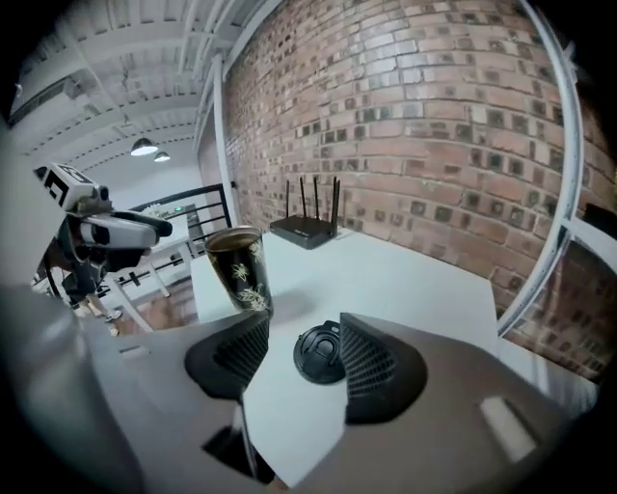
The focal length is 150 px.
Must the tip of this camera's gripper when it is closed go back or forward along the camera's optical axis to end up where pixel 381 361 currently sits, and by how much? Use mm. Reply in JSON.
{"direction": "back", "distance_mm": 50}

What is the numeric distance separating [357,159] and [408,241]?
0.35 metres

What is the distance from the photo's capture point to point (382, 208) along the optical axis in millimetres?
481

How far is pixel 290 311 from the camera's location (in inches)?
10.63

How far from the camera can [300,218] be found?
647 mm

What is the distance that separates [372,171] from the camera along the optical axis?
459 millimetres

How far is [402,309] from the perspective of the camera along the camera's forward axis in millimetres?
249

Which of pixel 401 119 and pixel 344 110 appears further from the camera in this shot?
pixel 344 110

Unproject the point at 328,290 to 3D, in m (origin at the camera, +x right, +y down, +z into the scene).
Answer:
(0.047, 0.110, 0.315)

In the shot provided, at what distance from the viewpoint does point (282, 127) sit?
2.288 ft

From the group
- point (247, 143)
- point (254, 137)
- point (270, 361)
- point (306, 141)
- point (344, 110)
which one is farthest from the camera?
point (247, 143)

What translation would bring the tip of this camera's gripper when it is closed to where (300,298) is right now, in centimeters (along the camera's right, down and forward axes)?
(-0.8, 6.9, 19.3)

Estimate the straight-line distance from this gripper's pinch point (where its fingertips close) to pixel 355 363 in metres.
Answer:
0.06

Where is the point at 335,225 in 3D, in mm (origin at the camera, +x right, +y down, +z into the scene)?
(101, -59, 504)

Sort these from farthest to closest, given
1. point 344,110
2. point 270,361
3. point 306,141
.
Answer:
1. point 306,141
2. point 344,110
3. point 270,361

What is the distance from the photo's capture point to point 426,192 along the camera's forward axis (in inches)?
13.84

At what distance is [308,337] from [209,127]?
11.026 feet

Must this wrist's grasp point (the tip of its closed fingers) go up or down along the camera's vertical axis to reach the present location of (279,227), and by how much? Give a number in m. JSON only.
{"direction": "up", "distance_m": 0.111}

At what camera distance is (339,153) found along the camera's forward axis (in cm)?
52.5

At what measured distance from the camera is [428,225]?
1.236 feet

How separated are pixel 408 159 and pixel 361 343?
1.651 feet

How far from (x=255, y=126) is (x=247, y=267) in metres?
1.18

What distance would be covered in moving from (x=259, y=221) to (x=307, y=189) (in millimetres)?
767

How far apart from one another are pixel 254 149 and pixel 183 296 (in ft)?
5.00

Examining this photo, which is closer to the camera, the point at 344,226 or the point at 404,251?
the point at 404,251

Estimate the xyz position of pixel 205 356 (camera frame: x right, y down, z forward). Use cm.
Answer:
(-3.7, 4.2, 3.8)
